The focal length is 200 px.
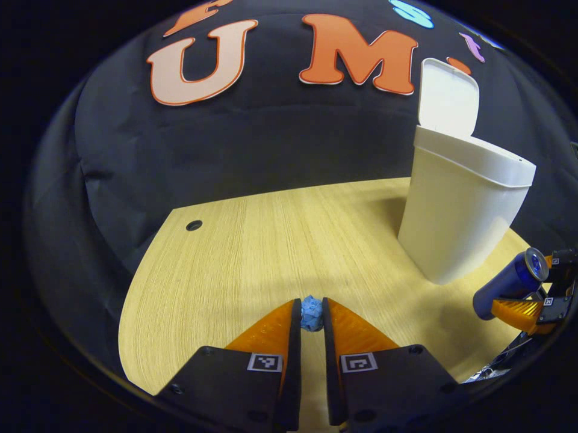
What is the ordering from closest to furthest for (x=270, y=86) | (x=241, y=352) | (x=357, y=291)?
1. (x=241, y=352)
2. (x=357, y=291)
3. (x=270, y=86)

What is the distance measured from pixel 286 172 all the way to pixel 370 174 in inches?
9.70

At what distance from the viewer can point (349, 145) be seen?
454 millimetres

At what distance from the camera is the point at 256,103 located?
1.205ft

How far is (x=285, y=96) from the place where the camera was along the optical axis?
36.2 centimetres

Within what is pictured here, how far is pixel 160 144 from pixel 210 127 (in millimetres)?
147

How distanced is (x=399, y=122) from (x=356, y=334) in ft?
1.826

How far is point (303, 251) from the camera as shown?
0.336 meters

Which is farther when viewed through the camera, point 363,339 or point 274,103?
point 274,103

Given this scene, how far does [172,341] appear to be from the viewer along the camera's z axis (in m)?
0.193

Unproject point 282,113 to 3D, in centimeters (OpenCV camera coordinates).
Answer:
(-2.2, -27.0, 38.9)

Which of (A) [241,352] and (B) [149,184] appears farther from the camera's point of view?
(B) [149,184]

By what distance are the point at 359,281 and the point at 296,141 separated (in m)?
0.374

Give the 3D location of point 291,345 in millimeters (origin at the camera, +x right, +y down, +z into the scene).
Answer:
(-1, 67, 70)

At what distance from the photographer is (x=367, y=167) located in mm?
501

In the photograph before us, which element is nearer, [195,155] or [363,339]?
[363,339]

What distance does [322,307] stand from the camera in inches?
4.54

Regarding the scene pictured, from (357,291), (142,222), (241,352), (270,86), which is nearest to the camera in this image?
(241,352)

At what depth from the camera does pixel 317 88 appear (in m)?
0.348

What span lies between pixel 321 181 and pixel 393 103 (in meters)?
0.326

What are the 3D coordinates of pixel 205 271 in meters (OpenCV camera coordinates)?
(-0.155, 0.111, 0.315)

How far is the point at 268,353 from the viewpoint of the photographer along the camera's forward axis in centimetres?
6.5

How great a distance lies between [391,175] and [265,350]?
0.596 m
